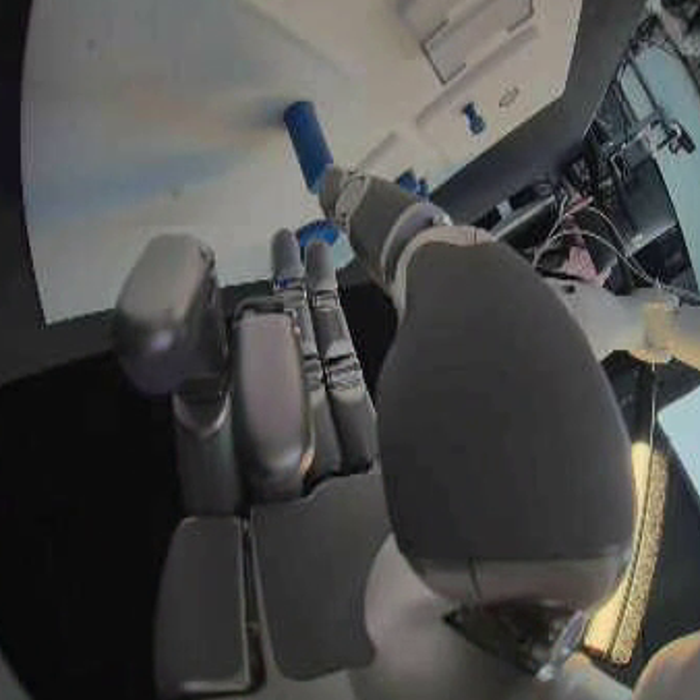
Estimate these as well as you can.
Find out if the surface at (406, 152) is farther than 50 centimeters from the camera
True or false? False
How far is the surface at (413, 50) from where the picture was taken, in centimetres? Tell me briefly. Roughly 12 centimeters from the viewpoint.
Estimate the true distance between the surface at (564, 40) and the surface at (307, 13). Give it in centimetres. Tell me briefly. Estimated: 23 centimeters.
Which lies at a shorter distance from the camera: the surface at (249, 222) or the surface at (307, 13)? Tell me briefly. the surface at (307, 13)
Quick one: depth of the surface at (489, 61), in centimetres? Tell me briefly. Looks like 14 centimeters.
